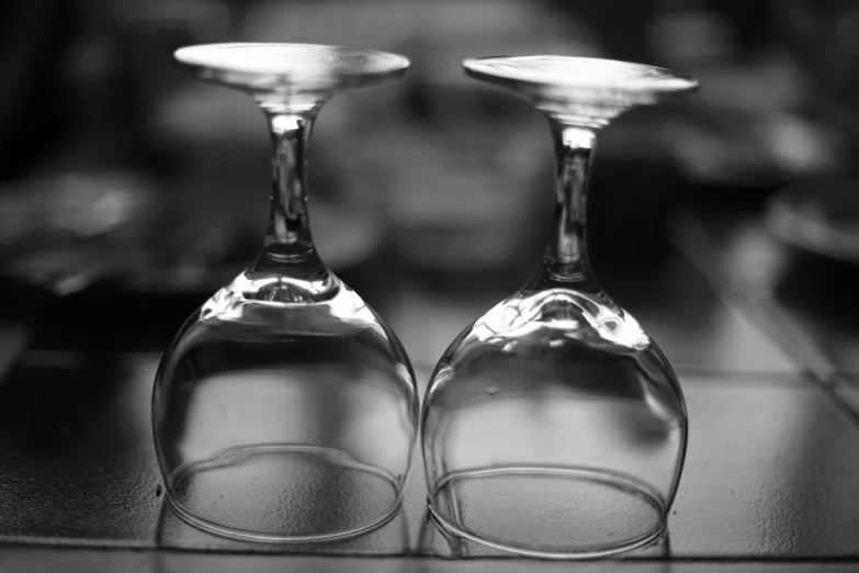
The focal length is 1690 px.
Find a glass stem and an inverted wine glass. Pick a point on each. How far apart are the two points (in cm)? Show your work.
Glass stem: at (289, 198), depth ≈ 50.6 cm
Inverted wine glass: at (284, 347), depth ≈ 52.9 cm
Gap across the image ≈ 4.6 cm
Depth gap = 52.9 − 50.6 = 2.3 cm
Total distance = √(gap across the image² + depth gap²) = √(4.6² + 2.3²) = 5.1 cm
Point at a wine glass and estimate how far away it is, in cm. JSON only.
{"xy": [557, 363], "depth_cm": 52.7}
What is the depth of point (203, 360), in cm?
53.5
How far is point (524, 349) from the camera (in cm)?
52.6
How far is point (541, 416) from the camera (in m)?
0.56
